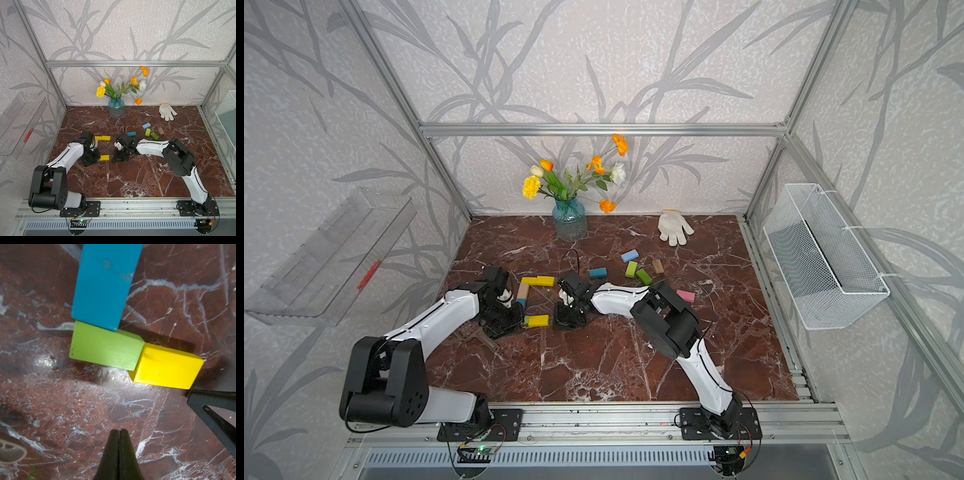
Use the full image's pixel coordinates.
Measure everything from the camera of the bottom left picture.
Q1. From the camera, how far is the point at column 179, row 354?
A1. Around 10.7 cm.

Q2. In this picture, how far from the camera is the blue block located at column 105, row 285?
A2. Looks like 7.4 cm.

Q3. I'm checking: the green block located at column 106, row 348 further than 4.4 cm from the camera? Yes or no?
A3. yes

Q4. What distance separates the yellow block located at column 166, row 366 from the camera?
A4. I'd say 10.8 cm.

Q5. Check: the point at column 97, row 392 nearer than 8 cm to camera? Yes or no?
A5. no

